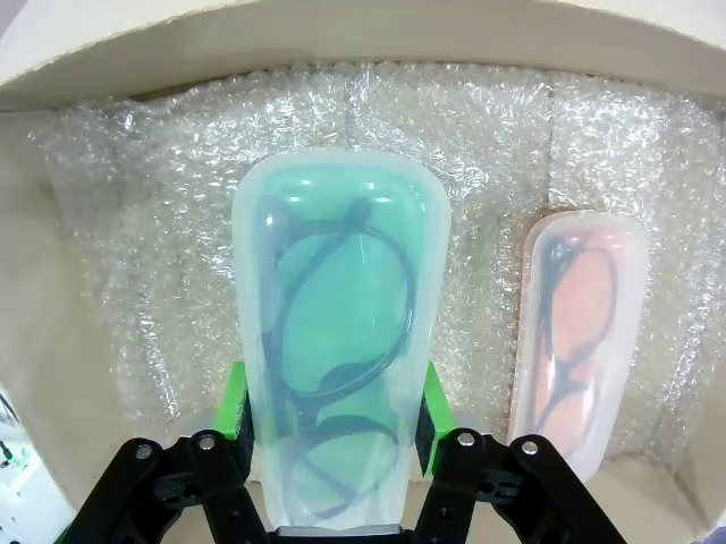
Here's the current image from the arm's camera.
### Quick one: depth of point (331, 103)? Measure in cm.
About 16.6 centimeters from the camera.

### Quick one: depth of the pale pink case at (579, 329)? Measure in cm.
About 18.0 centimeters from the camera.

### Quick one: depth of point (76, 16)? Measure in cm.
About 7.7 centimeters from the camera.

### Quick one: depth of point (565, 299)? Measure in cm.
About 17.5 centimeters from the camera.

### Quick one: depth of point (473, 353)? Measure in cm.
About 20.7 centimeters from the camera.

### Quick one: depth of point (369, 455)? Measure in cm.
About 12.7 centimeters from the camera.

